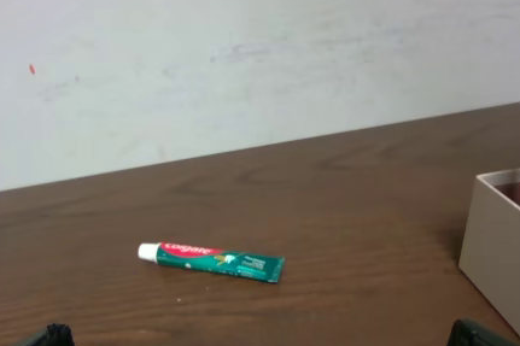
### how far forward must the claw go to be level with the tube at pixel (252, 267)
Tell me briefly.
About 231 mm along the axis.

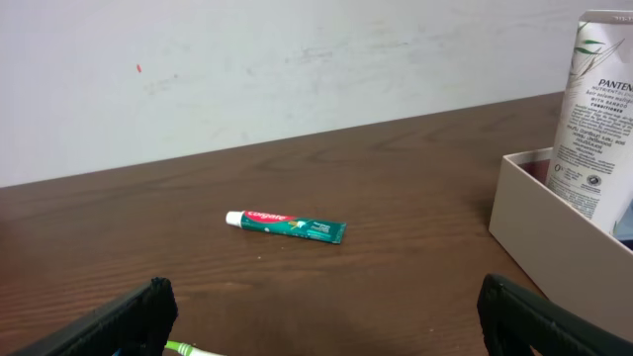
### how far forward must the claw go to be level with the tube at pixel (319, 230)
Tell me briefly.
About 230 mm along the axis.

